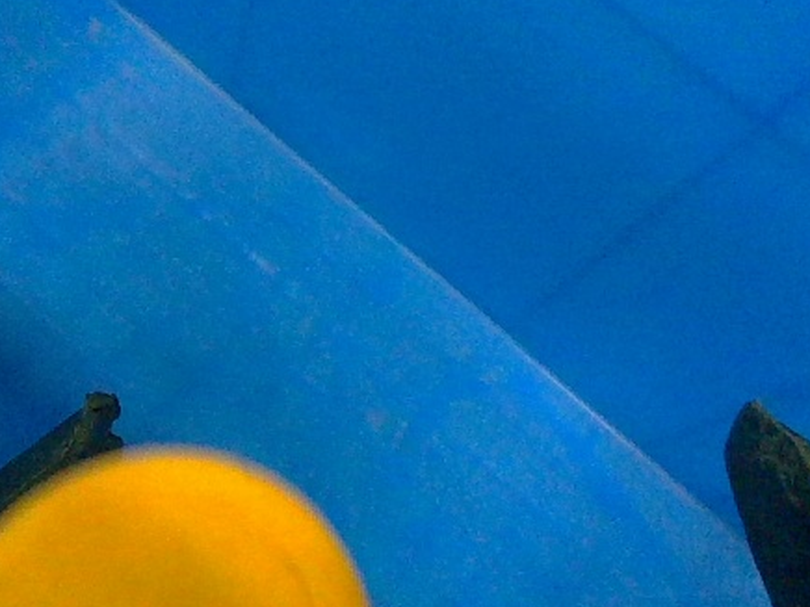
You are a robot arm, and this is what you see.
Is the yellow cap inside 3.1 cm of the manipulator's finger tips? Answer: no
